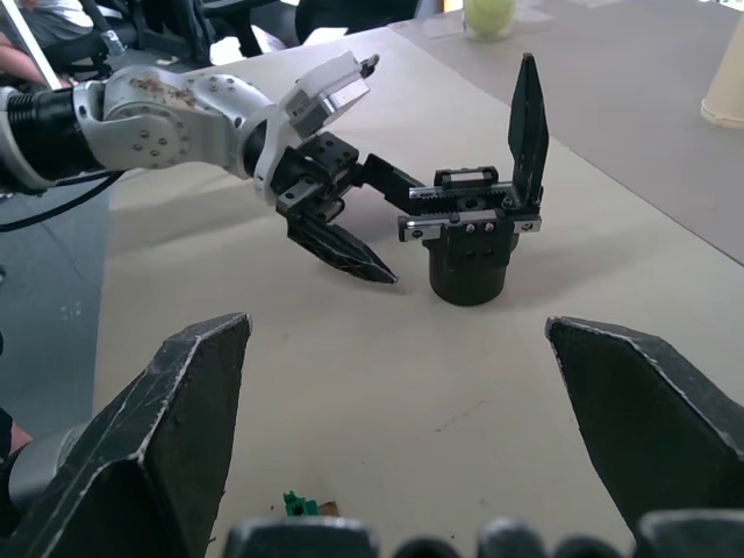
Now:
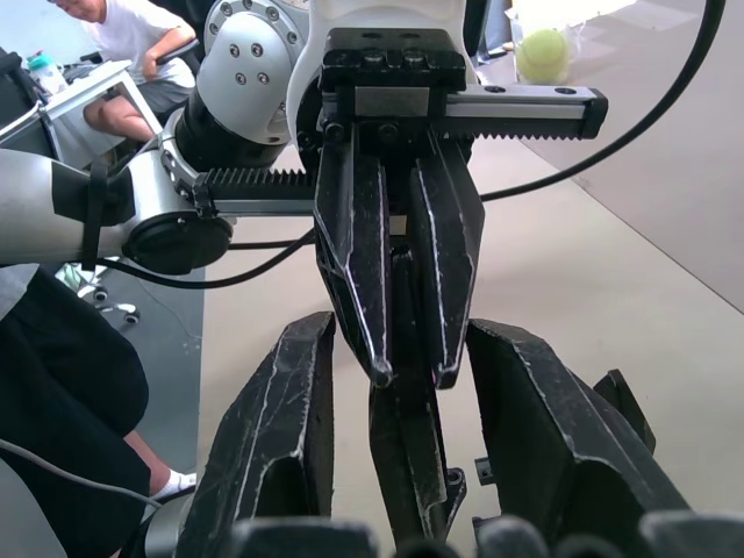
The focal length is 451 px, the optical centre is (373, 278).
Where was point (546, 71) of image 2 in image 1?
[492, 21]
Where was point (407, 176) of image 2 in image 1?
moved
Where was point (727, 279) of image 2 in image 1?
[668, 197]
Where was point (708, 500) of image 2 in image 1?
hidden
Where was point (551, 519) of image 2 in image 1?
on the gripper
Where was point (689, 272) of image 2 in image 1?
[634, 192]
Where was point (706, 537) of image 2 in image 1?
on the gripper
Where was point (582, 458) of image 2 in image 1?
on the gripper
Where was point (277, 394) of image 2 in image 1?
on the gripper
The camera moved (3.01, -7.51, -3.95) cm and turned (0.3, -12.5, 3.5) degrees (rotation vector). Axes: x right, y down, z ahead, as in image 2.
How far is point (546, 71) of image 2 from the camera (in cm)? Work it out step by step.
In image 1: (492, 21)
Lens distortion: small
Corrected for the turn = (492, 21) rotated by (-0.3, 12.5, -3.5) degrees = (587, -8)
Parallax in y = -8 - 71 = -79 px
Pixels from centre = -8 - 278 = -286 px
Depth = (focal length × move down - pixels from centre × move ahead) / parallax = (451 × (-7.51) - (-286) × (-3.95)) / (-79) = (-3387.01 - 1129.7) / (-79) = -4516.71 / (-79) = 57.2 cm
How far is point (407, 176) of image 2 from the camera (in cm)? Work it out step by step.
In image 1: it moved, so can't triangulate
Depth by eye ≈ 11.7 cm
